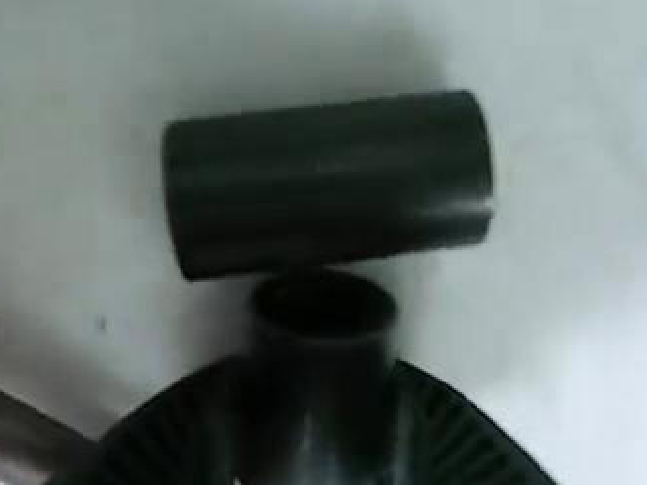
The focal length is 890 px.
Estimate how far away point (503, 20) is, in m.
0.106
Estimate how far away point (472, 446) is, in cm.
10.8
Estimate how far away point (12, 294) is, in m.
0.110
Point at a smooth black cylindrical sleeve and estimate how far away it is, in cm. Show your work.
Position in the image: (300, 188)
Opposite edges: (165, 203), (491, 166)
Size in the image = sqrt((491 - 165)^2 + (203 - 166)^2) = 328 px
Actual size: about 3.6 cm
Distance from the camera = focal length * actual size / size in the image = 890 * 3.6 / 328 = 9.8 cm
